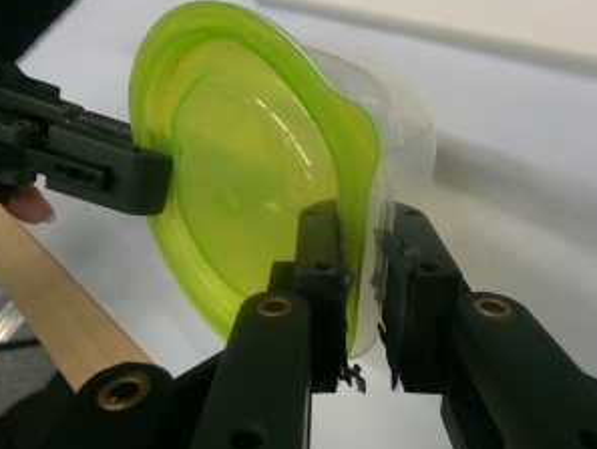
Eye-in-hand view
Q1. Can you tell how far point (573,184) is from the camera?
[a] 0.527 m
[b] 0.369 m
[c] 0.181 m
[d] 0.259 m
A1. c

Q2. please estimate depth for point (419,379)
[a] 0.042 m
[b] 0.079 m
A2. b

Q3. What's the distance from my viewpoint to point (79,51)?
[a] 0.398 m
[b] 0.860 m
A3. a

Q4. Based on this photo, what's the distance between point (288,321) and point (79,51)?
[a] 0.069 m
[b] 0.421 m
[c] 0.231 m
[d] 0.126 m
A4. b

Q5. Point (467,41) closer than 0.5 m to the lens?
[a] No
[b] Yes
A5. b

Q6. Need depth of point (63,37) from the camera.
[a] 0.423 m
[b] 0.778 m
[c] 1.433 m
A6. a

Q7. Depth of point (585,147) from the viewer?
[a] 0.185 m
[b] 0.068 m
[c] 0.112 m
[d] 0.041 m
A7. a

